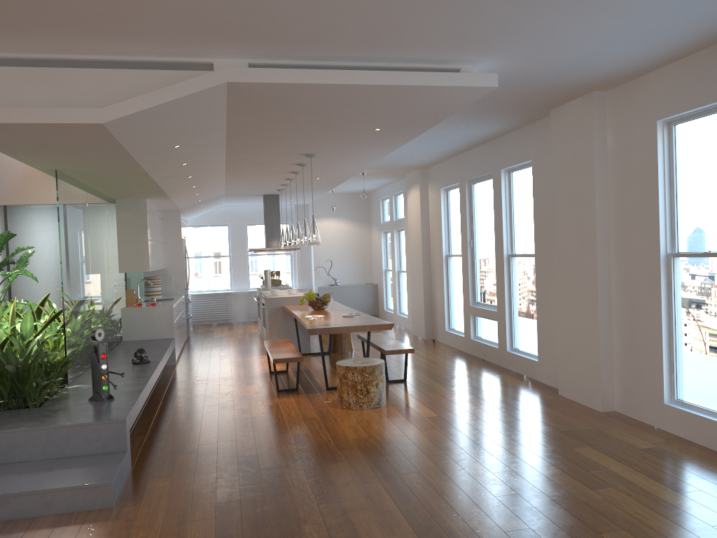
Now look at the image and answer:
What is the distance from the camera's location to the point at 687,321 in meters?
4.52

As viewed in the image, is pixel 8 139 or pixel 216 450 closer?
pixel 8 139

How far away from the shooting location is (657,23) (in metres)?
3.62

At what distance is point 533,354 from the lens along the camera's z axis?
268 inches

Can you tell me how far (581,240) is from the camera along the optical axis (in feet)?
17.9

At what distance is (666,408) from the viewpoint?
4.66 meters

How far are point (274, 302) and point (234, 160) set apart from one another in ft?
8.62

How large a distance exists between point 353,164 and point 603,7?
4614mm

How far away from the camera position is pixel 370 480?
12.9 ft

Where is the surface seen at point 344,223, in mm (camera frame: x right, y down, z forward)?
(-298, -1001, 13554)

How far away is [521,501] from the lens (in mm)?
3504

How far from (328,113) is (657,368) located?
320 centimetres

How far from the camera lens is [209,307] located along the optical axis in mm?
13510

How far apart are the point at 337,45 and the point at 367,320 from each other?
11.3 ft

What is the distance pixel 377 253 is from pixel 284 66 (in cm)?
922

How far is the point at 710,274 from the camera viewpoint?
4.29 metres

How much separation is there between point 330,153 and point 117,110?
3.26m

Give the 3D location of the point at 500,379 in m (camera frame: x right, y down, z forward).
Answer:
(1.55, 1.20, 6.73)

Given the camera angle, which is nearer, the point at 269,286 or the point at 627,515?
the point at 627,515

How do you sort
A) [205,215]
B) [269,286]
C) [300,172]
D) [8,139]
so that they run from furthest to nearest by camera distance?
[205,215] → [269,286] → [300,172] → [8,139]

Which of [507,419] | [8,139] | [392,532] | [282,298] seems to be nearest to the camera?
[392,532]

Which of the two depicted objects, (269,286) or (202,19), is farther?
(269,286)

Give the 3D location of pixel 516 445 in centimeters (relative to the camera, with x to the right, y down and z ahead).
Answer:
(114, 128, 450)
